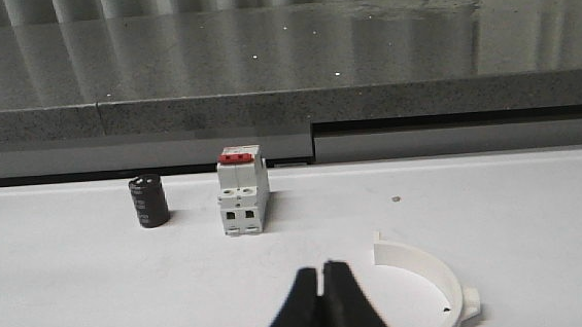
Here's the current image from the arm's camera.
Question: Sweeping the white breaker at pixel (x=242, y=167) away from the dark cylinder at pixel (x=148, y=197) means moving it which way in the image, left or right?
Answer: right

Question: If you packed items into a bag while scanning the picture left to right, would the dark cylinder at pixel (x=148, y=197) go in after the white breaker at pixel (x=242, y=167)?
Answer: no

